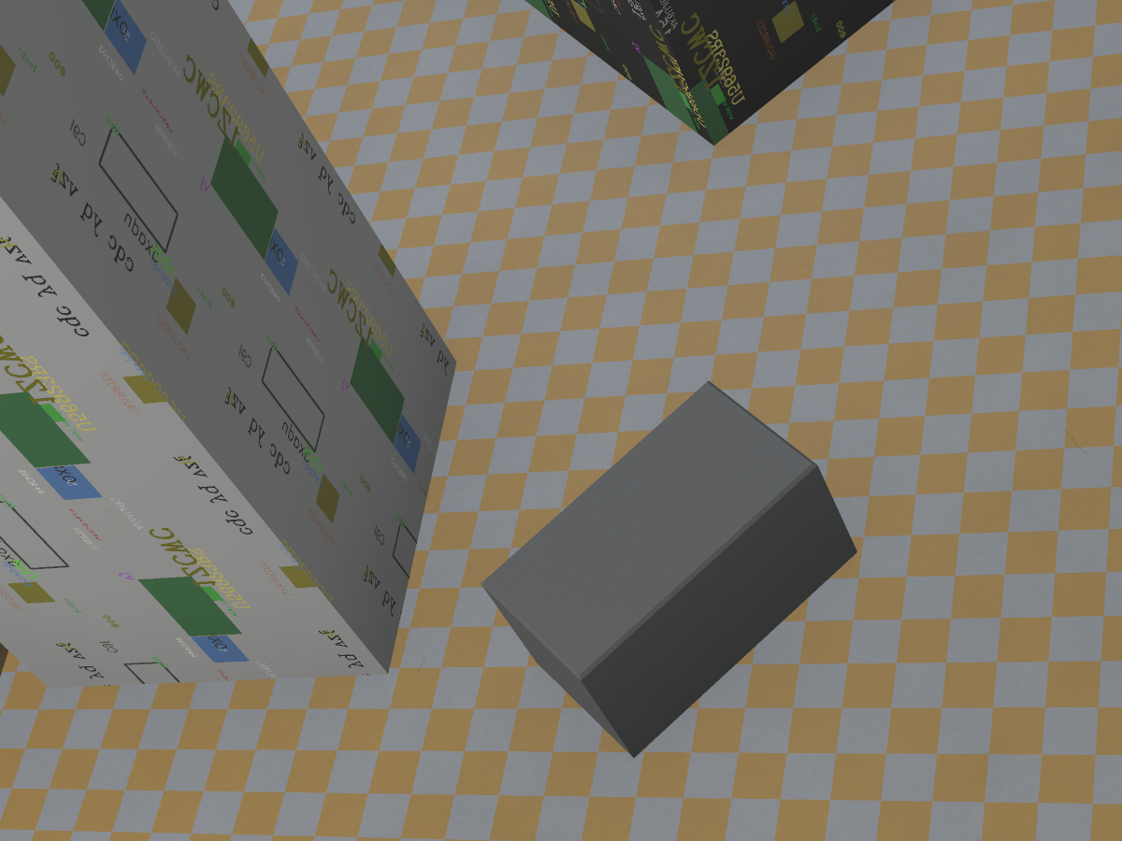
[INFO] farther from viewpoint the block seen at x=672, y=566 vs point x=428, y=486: point x=428, y=486
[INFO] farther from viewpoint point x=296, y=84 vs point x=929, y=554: point x=296, y=84
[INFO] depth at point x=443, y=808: 39 cm
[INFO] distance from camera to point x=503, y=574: 38 cm
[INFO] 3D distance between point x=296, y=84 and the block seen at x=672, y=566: 20 cm
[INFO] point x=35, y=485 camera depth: 37 cm
